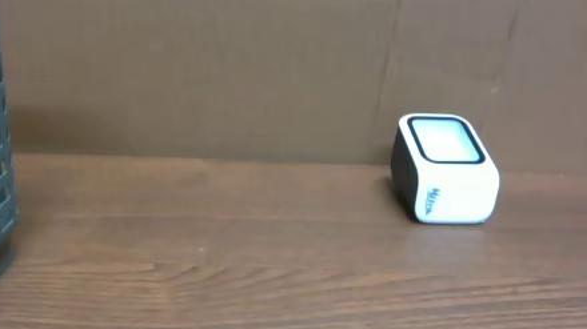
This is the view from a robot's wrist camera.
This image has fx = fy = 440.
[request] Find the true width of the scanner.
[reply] 4 inches.
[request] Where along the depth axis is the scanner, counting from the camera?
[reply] 18 inches.
